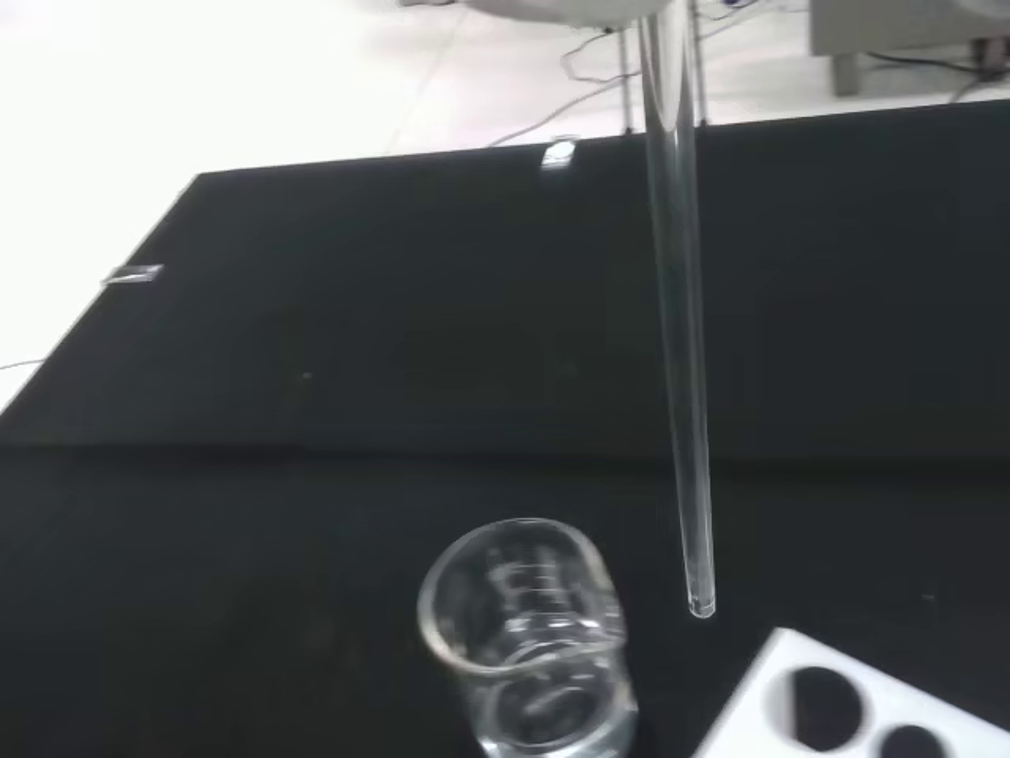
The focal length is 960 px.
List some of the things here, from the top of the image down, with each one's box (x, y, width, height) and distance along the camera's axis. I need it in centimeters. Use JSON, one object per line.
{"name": "clear glass beaker", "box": [418, 518, 220, 240], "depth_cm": 40.9}
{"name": "white board with holes", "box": [696, 629, 314, 129], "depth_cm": 32.3}

